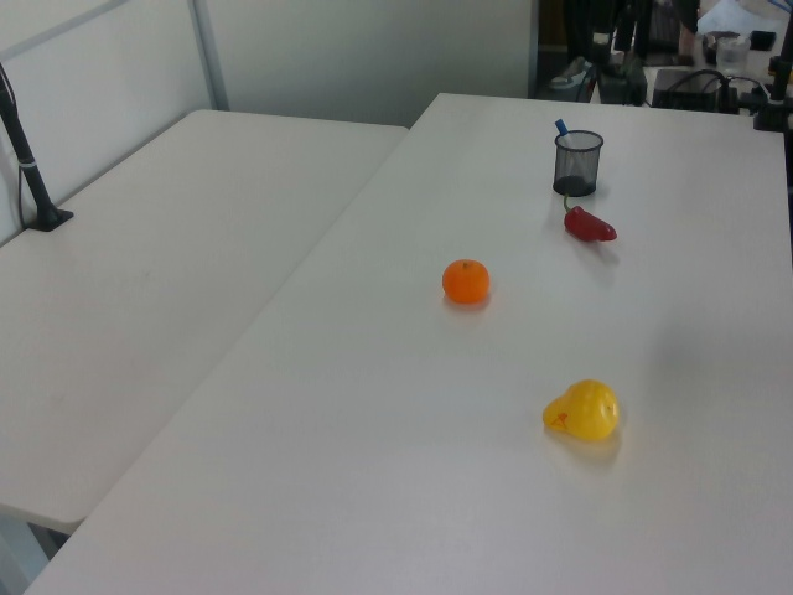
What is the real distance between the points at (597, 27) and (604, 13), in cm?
3.3
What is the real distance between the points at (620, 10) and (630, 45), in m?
0.101
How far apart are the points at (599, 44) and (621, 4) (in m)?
0.051
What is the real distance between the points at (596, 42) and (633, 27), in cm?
10.0
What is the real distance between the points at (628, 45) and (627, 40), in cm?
0.7
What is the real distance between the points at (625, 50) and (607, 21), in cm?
12.8
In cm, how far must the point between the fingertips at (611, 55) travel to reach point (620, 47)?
4.3
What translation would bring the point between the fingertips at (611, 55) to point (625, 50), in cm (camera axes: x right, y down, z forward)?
2.7, -1.6, 3.0
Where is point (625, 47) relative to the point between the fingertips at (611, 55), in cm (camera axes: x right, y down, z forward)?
2.6, -1.9, 2.9
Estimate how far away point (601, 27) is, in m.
0.904
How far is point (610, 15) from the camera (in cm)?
89.1
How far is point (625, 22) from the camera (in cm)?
99.5
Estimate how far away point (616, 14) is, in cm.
91.2
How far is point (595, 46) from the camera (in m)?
0.931
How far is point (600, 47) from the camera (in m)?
0.929
